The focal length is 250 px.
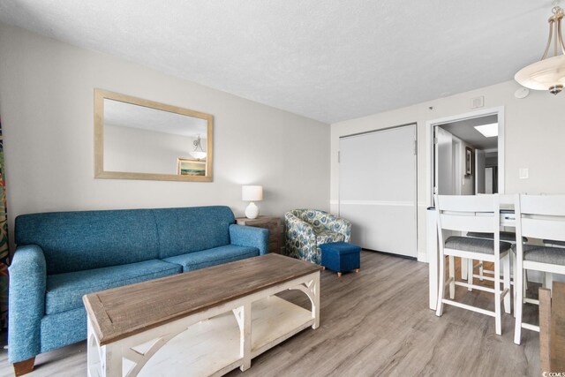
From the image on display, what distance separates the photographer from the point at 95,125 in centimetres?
241

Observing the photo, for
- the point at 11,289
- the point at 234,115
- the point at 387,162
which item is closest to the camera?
the point at 11,289

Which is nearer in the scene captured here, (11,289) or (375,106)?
(11,289)

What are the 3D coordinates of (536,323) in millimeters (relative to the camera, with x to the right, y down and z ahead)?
(1991, 1060, 1964)

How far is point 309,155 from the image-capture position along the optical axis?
460cm

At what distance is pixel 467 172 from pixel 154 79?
6465 millimetres

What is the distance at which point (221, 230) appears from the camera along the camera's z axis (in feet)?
9.77

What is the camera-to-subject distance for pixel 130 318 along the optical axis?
1154 mm

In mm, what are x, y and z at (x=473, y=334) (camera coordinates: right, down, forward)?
(1409, 1074, 1845)

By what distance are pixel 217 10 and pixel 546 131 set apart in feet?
11.9

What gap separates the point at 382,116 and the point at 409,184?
4.10 ft

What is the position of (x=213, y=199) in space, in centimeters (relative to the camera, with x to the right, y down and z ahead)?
(-91, 15, 328)

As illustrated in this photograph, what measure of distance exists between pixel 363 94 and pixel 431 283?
2.49m

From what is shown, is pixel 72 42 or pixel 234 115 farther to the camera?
pixel 234 115

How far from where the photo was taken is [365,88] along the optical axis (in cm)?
329

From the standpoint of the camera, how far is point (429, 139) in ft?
12.0

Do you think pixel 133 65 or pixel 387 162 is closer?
pixel 133 65

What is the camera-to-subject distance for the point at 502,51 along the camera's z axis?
2.41 meters

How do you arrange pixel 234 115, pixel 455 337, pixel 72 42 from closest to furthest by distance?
pixel 455 337 → pixel 72 42 → pixel 234 115

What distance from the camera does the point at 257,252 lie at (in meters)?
2.71

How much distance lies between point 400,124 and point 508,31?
1.94 metres

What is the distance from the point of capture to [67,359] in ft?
5.26

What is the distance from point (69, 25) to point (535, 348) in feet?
13.8
